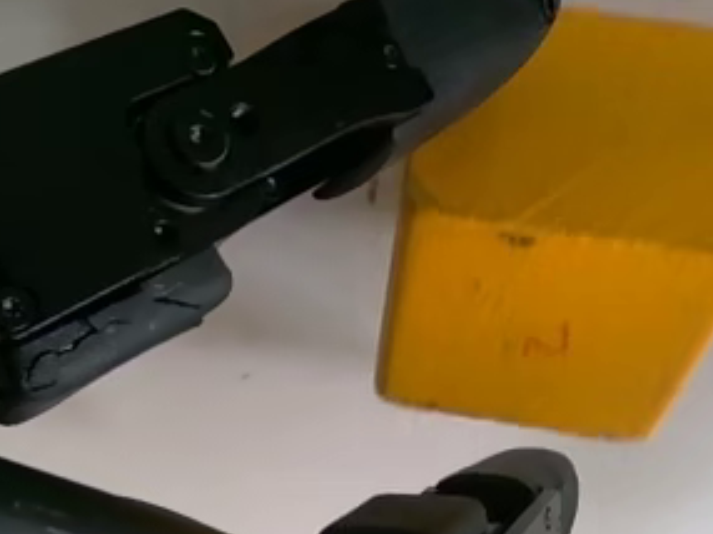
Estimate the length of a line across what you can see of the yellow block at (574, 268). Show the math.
Actual span ≈ 6.5 cm
Endpoints: (550, 428), (614, 17)
Apparent span = √((614 − 550)² + (428 − 17)²) = 416 px
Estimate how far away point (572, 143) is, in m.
0.14
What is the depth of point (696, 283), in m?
0.13
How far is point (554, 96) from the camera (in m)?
0.14
